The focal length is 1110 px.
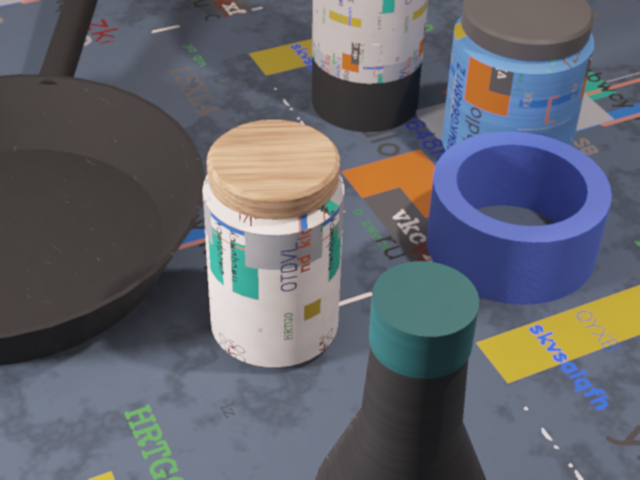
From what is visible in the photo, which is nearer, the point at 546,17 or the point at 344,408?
the point at 344,408

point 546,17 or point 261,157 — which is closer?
point 261,157

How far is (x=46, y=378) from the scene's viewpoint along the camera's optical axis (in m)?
0.59

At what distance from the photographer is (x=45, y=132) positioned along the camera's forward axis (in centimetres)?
73.0

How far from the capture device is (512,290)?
0.63 m

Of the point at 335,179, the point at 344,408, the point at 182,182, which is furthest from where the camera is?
the point at 182,182

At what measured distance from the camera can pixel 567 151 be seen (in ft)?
2.19

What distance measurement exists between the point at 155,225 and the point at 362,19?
18.4 cm

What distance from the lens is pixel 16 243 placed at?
66.2cm

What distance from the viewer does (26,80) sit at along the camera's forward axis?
0.72 m

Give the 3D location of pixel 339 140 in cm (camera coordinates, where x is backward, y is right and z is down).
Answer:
(-75.3, 1.3, -6.8)

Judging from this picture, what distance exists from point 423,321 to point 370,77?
447 millimetres

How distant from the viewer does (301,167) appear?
53.5 centimetres

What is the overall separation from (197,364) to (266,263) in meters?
0.09

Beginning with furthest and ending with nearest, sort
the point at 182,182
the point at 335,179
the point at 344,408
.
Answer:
the point at 182,182
the point at 344,408
the point at 335,179

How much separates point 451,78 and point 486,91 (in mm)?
36

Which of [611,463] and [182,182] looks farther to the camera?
[182,182]

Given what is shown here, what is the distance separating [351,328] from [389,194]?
0.402 feet

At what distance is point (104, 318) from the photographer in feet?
1.94

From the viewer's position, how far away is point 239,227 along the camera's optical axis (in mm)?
531

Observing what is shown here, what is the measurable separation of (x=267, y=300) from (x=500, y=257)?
142 mm

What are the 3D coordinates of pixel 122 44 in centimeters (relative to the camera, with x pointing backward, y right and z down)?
(-83.9, -14.9, -14.8)

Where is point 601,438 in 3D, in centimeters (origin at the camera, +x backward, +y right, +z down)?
(-56.6, 14.4, 10.1)
